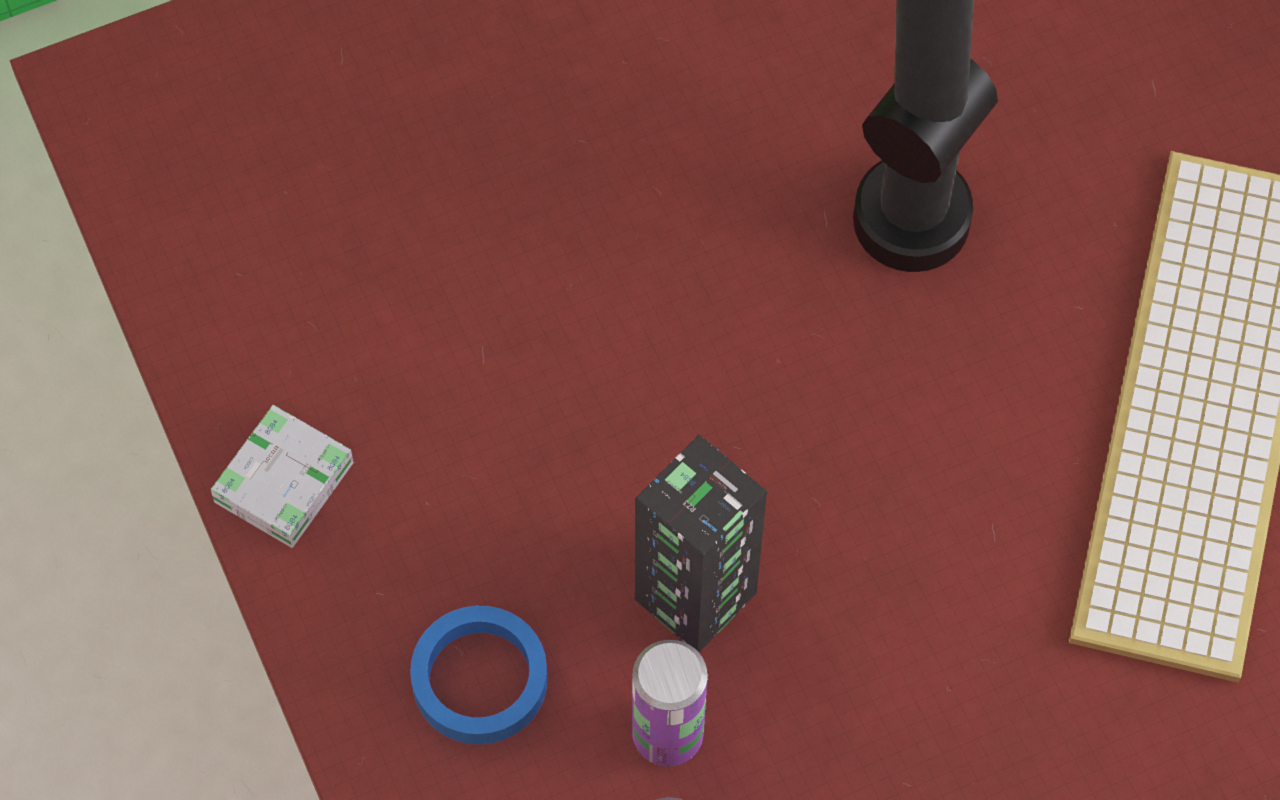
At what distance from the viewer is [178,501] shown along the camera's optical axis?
128.37 inches

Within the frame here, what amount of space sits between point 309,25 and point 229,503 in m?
0.442

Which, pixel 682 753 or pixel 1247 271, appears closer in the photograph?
pixel 682 753

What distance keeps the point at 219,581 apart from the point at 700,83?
0.928m

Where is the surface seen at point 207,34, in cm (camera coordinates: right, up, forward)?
(-35.9, 30.3, 258.8)

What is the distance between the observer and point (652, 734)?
2259mm

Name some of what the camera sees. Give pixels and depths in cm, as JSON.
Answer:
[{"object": "can", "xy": [668, 702], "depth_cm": 220.1}]

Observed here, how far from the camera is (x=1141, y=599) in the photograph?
2.364m

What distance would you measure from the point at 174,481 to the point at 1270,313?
1.281 meters

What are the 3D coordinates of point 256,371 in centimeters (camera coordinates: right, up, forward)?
(-30.2, 2.2, 245.7)

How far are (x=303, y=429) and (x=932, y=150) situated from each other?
52.8 centimetres

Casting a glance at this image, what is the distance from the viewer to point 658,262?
2.500 metres

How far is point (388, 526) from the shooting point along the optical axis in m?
2.402

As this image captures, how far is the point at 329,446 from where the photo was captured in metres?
2.401

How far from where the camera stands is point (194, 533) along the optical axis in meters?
3.245

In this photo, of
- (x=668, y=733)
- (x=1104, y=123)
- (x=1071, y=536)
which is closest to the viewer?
(x=668, y=733)

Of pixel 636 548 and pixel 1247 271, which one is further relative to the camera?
pixel 1247 271

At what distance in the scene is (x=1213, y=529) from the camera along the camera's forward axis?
7.825 feet
